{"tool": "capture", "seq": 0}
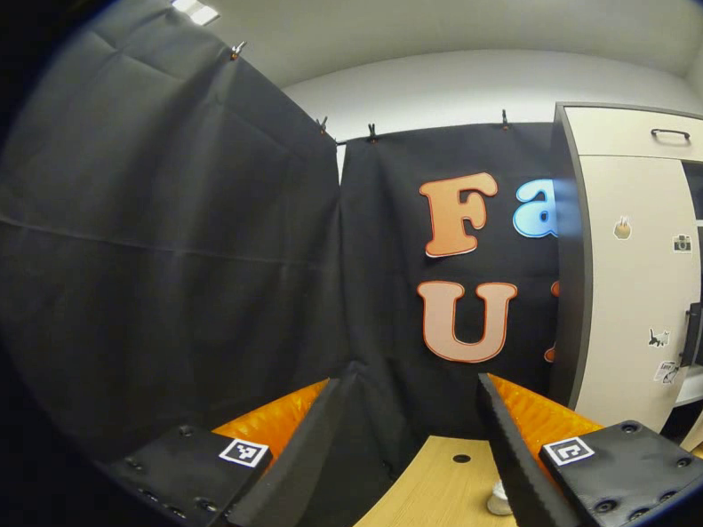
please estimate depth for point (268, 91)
71.1 centimeters, roughly.
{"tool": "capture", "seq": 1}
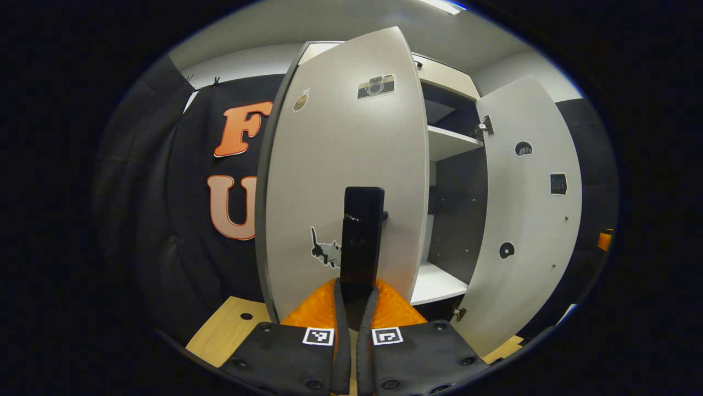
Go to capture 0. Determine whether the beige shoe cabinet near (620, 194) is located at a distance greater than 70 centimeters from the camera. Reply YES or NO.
NO
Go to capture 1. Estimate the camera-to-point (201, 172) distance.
Estimated at 32.5 centimeters.
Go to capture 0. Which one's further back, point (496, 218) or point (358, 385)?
My answer is point (358, 385).
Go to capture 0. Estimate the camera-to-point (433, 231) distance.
The depth is 98.0 centimeters.
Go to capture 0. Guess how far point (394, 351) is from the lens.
That's 104.8 centimeters.
